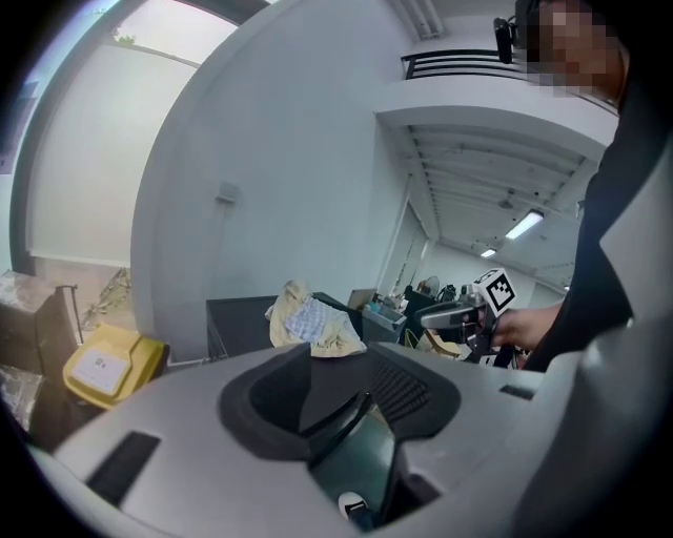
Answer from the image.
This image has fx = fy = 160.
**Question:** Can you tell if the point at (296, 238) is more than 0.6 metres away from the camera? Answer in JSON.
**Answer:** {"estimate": true}

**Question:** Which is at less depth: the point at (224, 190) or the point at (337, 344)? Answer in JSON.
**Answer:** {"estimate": "point at (337, 344)"}

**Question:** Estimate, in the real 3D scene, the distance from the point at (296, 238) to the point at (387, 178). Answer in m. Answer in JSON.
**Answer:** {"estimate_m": 1.26}

